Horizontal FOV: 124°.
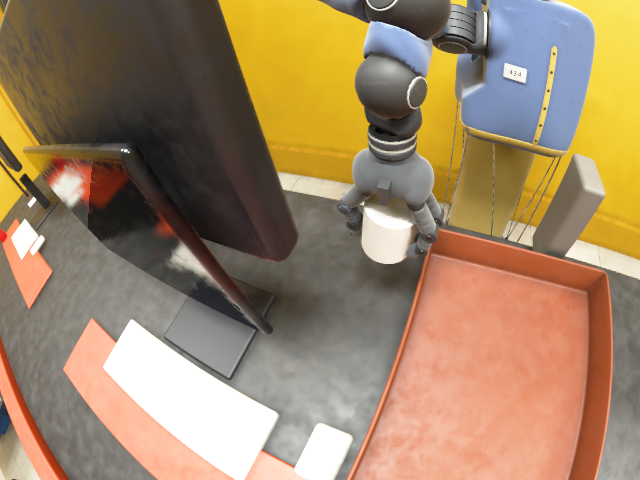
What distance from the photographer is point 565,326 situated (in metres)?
0.510

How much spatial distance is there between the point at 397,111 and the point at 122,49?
249 mm

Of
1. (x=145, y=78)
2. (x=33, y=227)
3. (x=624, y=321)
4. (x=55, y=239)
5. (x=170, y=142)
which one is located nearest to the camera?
(x=145, y=78)

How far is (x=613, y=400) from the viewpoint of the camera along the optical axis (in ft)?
1.201

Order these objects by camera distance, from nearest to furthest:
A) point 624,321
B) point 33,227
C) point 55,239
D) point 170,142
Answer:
point 170,142, point 624,321, point 55,239, point 33,227

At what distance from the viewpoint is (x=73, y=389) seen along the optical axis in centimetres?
61.1

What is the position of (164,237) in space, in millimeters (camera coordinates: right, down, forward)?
(-148, -2, 255)

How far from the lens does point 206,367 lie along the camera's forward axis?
0.627 meters

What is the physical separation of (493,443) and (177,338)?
76.5 centimetres

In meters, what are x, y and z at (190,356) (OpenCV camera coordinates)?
(-0.317, 0.286, 0.638)

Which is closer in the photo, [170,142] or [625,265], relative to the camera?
[170,142]

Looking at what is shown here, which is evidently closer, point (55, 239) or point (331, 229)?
point (331, 229)

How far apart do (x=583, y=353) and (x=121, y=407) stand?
1149 millimetres

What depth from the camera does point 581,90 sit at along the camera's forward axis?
1.713ft

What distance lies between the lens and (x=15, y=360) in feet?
2.267

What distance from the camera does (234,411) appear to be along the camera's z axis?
0.533 m

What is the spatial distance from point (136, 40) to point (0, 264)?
2.297 metres

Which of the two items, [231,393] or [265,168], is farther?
[231,393]

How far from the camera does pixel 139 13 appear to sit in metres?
0.112

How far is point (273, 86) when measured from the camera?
1797 mm

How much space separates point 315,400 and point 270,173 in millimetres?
498

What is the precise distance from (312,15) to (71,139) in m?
1.497

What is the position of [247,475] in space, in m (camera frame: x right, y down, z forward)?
(-0.146, 0.474, 0.451)
